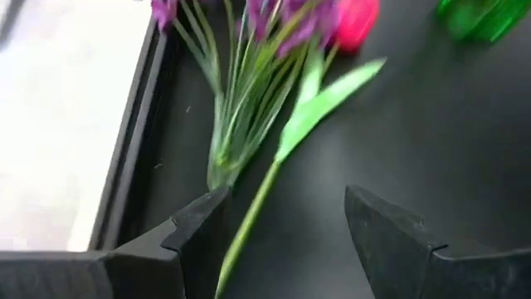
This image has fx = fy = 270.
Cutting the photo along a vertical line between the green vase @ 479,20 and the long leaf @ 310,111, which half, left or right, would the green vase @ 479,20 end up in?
Right
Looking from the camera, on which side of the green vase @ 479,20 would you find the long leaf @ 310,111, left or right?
Left
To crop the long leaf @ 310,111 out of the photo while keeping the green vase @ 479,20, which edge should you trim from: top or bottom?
Bottom
